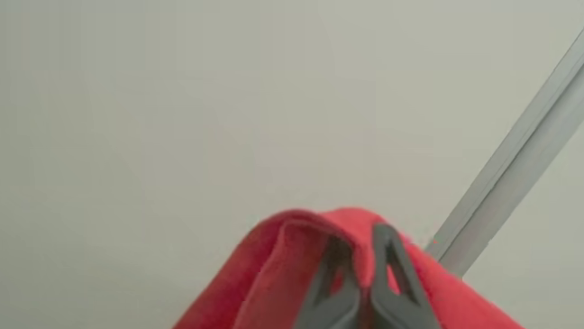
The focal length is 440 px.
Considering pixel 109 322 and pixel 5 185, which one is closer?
pixel 5 185

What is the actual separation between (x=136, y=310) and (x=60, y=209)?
123mm

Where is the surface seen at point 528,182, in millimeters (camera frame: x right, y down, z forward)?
(266, 19, 465)

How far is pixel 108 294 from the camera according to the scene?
1.512 ft

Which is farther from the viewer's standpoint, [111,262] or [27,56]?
[111,262]

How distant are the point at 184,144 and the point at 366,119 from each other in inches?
6.66

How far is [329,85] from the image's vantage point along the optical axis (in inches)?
16.56

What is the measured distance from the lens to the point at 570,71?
43.4 centimetres

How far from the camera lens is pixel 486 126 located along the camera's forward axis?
0.44 metres

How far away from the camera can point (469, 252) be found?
19.04 inches

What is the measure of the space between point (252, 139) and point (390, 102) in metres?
0.14

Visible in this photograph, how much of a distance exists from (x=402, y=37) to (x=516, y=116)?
153mm

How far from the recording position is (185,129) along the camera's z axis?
0.42 metres

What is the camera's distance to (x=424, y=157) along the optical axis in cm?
44.7

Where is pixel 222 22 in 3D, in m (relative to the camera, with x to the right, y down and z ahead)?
(-0.056, -0.118, 0.399)

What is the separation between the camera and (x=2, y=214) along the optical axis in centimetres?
43.2

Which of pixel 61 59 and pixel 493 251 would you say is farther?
pixel 493 251

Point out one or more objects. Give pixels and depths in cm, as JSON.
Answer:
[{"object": "pale wall", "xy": [70, 78], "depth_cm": 40.4}]
